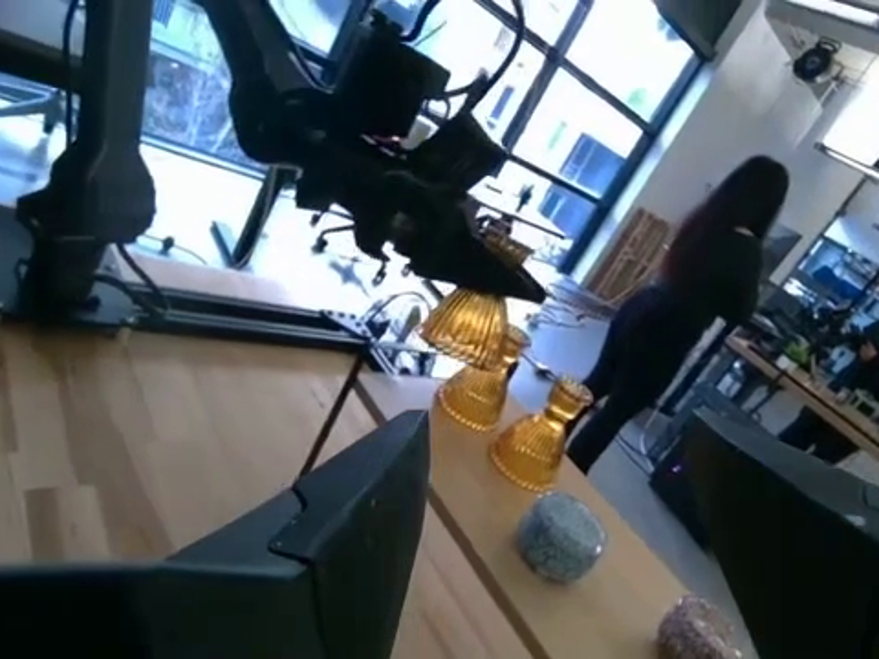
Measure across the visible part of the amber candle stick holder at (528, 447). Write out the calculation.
True span ≈ 10.2 cm
Edges: (508, 478), (591, 395)
Span in the image = √((591 − 508)² + (478 − 395)²) = 117 px
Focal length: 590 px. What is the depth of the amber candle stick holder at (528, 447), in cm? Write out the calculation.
Depth = focal length × true span / span in the image = 590 × 10.2 / 117 = 51.4 cm
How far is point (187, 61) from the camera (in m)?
3.126
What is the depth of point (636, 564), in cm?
50.5
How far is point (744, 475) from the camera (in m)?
0.085
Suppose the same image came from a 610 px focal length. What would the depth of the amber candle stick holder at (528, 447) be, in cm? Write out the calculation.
Depth = focal length × true span / span in the image = 610 × 10.2 / 117 = 53.2 cm
